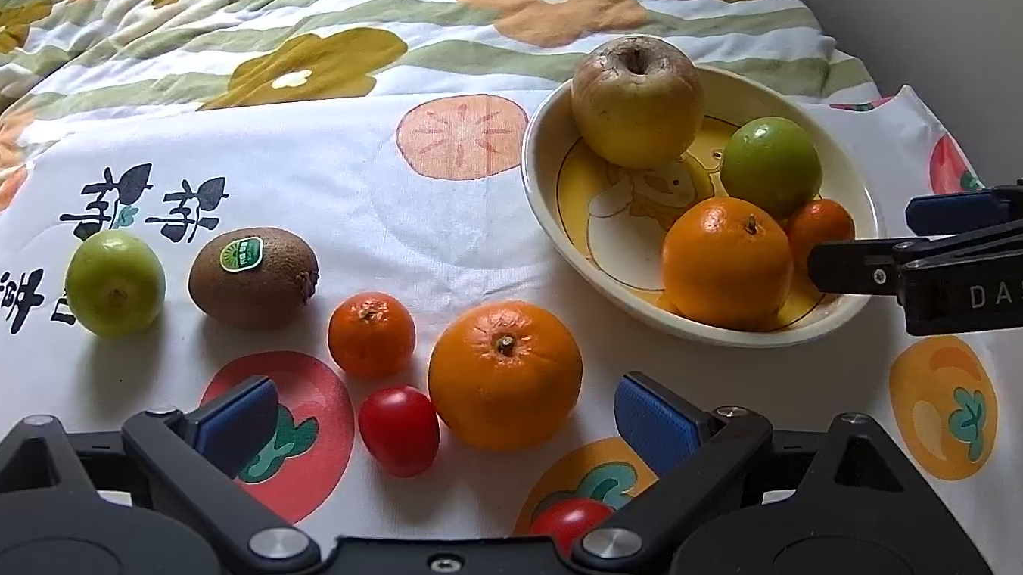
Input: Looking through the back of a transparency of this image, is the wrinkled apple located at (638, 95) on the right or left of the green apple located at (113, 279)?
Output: left
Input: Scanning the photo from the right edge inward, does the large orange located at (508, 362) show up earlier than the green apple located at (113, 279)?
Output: yes
